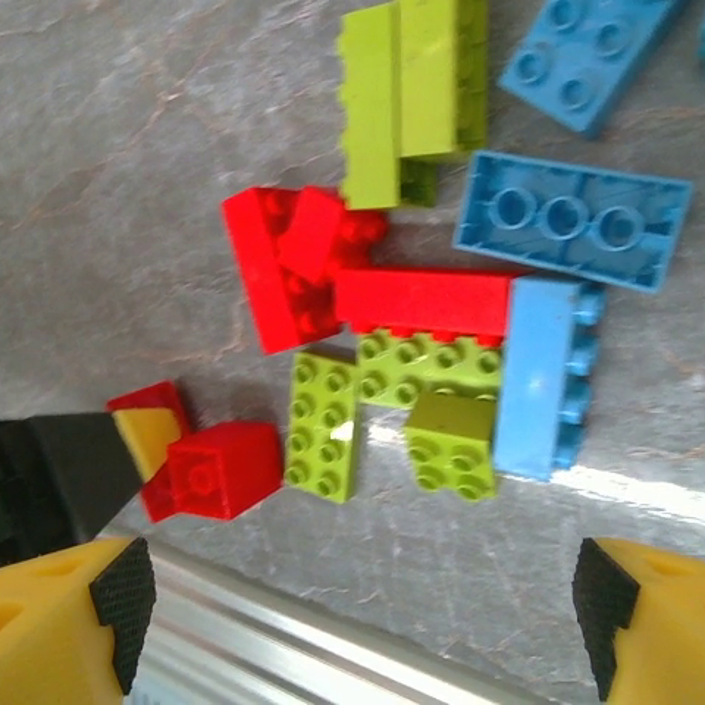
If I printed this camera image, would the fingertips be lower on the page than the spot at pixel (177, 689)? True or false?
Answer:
False
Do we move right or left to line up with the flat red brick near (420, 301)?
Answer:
right
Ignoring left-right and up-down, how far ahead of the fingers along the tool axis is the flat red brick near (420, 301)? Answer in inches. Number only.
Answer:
4.4
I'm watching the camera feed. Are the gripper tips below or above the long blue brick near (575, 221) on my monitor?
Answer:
Below
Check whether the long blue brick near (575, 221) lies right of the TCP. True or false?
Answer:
True
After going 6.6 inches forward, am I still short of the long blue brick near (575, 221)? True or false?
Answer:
False
